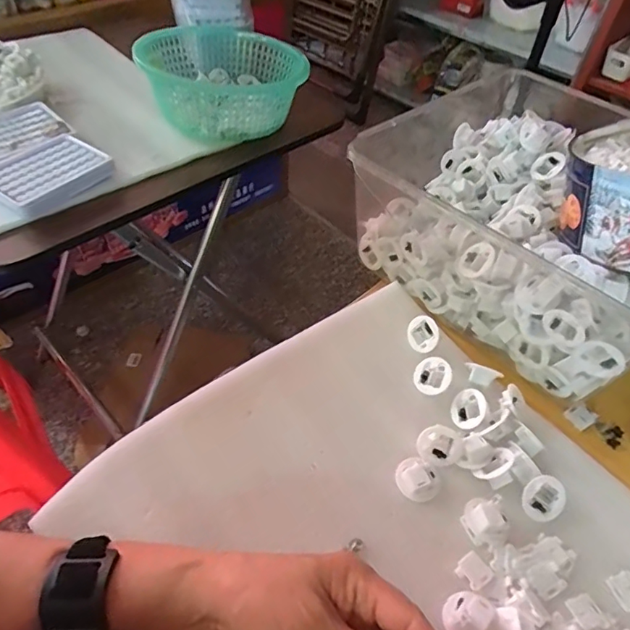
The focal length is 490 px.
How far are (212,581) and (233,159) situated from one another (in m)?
0.578

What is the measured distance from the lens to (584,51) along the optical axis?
1.596 m

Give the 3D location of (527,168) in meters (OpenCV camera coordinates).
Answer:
(0.221, -0.153, 0.506)

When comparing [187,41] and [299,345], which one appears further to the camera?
[187,41]

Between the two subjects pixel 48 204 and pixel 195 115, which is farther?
pixel 195 115

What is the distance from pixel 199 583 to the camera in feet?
0.886

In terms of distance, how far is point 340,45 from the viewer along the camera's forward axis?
83.77 inches

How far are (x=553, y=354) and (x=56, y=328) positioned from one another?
128.9 centimetres

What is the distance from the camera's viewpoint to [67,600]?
0.880ft

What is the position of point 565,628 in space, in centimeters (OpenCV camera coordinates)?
(15.6, 19.5, 30.3)

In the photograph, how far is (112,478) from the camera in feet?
1.141

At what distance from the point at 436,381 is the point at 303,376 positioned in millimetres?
113

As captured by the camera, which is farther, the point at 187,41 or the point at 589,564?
the point at 187,41

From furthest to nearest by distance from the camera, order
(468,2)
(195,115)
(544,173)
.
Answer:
(468,2)
(195,115)
(544,173)

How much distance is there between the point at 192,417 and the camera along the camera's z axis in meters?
0.373

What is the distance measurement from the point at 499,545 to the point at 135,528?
252 mm

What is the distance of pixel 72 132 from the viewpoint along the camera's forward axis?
65.7cm

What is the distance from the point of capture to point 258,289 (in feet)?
4.764

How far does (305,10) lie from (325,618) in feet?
7.663

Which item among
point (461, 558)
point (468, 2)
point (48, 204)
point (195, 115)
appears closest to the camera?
point (461, 558)

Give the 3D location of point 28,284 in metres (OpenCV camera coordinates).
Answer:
(-0.752, -0.081, 1.277)

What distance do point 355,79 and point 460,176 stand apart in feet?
5.658

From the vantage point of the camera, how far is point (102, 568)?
0.278 metres
